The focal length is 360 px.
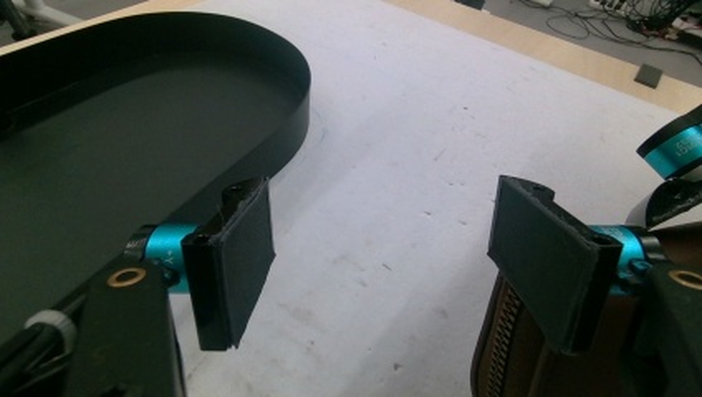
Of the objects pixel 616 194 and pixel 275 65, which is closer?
pixel 616 194

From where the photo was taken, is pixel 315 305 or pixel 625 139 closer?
pixel 315 305

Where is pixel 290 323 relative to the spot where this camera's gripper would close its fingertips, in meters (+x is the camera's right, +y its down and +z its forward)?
(-0.035, 0.044, 0.036)

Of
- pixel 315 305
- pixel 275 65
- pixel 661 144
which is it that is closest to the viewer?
pixel 661 144

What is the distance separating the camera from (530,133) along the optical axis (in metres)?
0.25

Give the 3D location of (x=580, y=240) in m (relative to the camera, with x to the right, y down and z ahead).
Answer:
(0.045, 0.008, 0.070)

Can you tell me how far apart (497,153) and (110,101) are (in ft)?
0.82

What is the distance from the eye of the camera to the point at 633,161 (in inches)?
9.51

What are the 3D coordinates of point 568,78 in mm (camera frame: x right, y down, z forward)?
(186, -103, 305)

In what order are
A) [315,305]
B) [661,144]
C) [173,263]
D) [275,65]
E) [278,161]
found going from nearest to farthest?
1. [173,263]
2. [661,144]
3. [315,305]
4. [278,161]
5. [275,65]

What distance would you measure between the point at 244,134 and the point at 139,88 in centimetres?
8.5

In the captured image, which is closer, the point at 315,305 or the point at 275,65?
the point at 315,305

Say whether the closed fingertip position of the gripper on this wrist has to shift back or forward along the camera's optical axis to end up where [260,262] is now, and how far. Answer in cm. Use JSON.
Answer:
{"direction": "back", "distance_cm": 1.7}

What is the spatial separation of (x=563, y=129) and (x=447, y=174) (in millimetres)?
109

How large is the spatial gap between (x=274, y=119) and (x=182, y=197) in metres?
0.08

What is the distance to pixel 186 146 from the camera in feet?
0.69

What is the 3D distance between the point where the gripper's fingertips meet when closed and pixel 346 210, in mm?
78

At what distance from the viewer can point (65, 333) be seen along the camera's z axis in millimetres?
60

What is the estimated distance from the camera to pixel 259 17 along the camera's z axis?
12.73 inches

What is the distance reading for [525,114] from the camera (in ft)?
0.86

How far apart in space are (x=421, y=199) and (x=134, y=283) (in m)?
0.16

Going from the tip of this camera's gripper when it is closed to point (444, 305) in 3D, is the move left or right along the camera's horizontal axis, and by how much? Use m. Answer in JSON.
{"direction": "right", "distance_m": 0.032}

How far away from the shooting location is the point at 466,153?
230mm

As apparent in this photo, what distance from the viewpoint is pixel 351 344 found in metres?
0.15

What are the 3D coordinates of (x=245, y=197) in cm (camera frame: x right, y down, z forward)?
(-2.7, 0.0, 9.1)

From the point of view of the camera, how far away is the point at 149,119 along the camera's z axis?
22.1 cm

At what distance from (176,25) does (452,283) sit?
0.25 m
